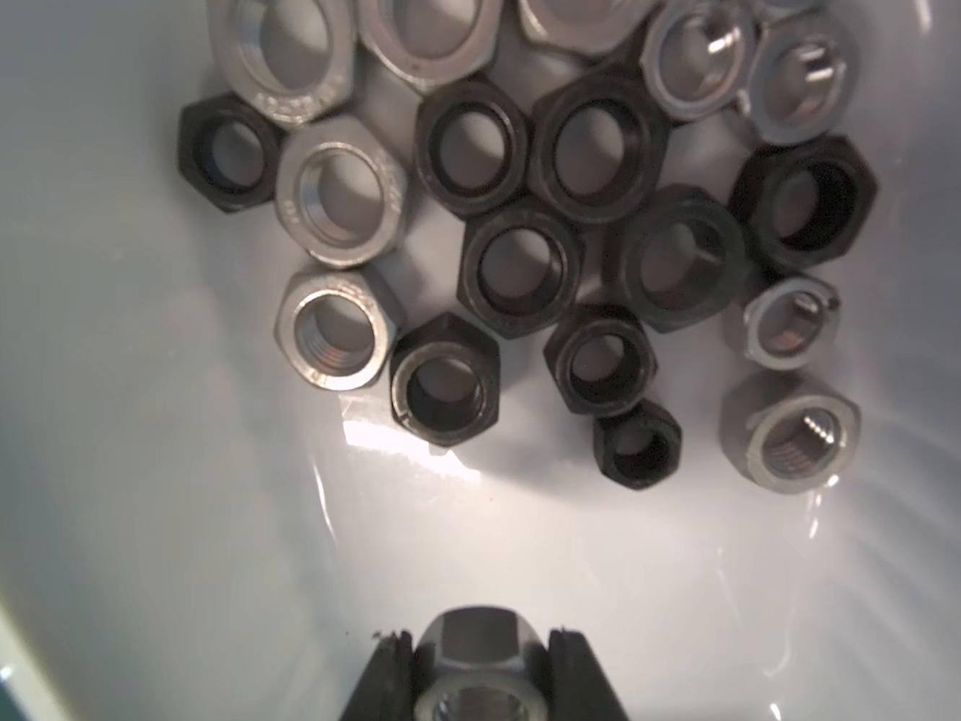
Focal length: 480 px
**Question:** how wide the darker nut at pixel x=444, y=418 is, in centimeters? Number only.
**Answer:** 2.3

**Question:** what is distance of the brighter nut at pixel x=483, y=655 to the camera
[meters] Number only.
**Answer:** 0.083

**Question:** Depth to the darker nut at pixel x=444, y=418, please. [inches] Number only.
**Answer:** 4.3

